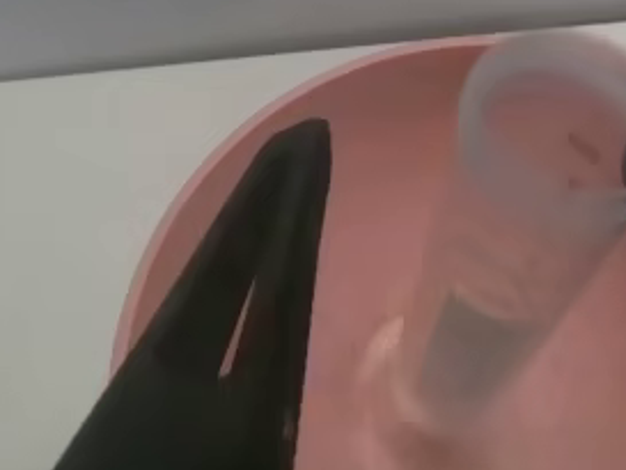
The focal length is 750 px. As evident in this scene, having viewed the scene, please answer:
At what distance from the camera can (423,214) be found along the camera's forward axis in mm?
207

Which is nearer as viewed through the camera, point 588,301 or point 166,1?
point 588,301

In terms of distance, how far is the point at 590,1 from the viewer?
0.820 ft

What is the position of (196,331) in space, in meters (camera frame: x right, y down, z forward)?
(-0.014, 0.012, 0.098)

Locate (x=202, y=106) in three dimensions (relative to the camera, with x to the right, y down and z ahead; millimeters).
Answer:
(-38, -46, 271)

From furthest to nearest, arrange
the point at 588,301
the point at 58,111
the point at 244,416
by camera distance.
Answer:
the point at 58,111 → the point at 588,301 → the point at 244,416

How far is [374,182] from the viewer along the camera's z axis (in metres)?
0.198

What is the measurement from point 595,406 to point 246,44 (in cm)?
17.3

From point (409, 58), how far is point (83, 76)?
0.153 metres

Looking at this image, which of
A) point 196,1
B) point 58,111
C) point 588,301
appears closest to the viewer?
point 588,301

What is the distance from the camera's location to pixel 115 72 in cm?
28.5

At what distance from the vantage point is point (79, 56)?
11.06 inches

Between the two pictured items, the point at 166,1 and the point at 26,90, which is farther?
the point at 26,90

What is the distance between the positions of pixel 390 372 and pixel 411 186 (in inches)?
2.04

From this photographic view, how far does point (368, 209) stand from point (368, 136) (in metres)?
0.022

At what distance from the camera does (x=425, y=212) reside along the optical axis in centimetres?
20.7

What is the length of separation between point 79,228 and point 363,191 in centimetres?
10.8

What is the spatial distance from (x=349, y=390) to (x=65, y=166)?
0.132 metres

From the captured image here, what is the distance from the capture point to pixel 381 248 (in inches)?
8.19

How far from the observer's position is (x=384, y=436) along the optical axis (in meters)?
0.205

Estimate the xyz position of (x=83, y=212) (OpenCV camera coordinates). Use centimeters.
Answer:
(-7.5, -0.8, 26.1)

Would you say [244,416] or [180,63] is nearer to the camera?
[244,416]

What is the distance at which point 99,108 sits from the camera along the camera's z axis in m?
0.279
